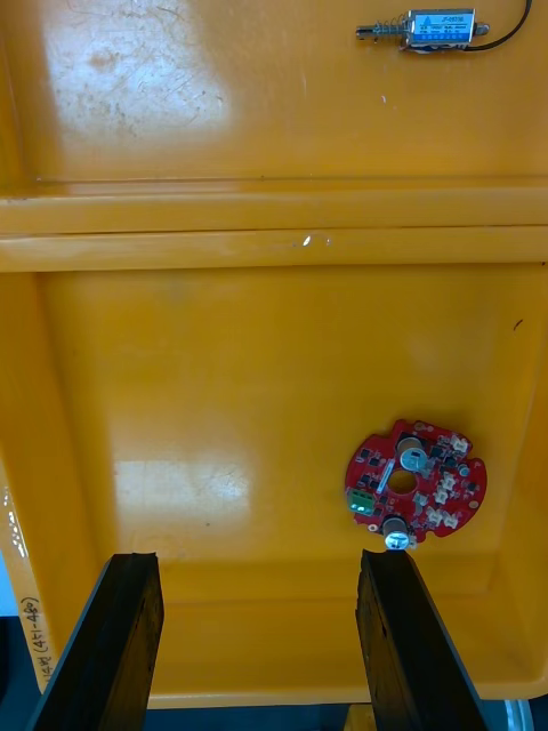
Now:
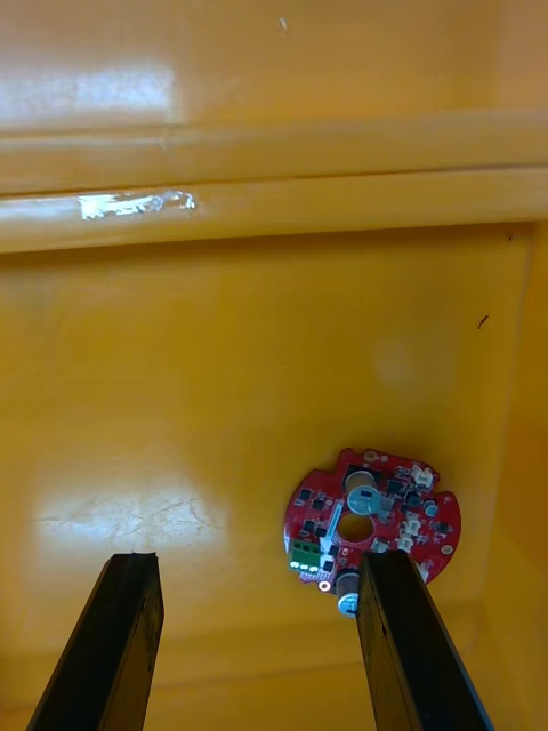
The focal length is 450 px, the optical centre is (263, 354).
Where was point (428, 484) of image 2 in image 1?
[463, 451]
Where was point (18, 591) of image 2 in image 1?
[133, 518]
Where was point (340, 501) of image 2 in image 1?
[392, 461]
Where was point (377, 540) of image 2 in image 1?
[418, 493]
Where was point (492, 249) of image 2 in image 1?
[528, 269]
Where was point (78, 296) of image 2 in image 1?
[207, 292]
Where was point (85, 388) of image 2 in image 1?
[203, 363]
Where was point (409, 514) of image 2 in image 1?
[446, 474]
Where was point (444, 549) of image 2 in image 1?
[471, 504]
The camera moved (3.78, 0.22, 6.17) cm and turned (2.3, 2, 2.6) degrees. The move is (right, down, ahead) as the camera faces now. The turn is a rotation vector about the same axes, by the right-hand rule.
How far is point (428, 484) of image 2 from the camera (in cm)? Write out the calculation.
In image 1: (463, 451)
Lens distortion: small
With the camera's turn undone = (463, 451) rotated by (-2.3, -2, -2.6) degrees = (451, 460)
Disparity in y = 460 − 484 = -24 px
Pixels from centre = 460 − 354 = 106 px
Depth = (focal length × move down − pixels from centre × move ahead) ÷ disparity = (450 × 0.22 − 106 × 6.17) ÷ (-24) = (99 − 654.02) ÷ (-24) = -555.02 ÷ (-24) = 23.1 cm
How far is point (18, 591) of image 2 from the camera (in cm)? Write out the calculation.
In image 1: (133, 518)
Lens distortion: small
With the camera's turn undone = (133, 518) rotated by (-2.3, -2, -2.6) degrees = (122, 547)
Disparity in x = 122 − 18 = 104 px
Pixels from centre = 122 − 263 = -141 px
Depth = (focal length × move right − pixels from centre × move ahead) ÷ disparity = (450 × 3.78 − (-141) × 6.17) ÷ 104 = (1701 − (-869.97)) ÷ 104 = 2570.97 ÷ 104 = 24.7 cm
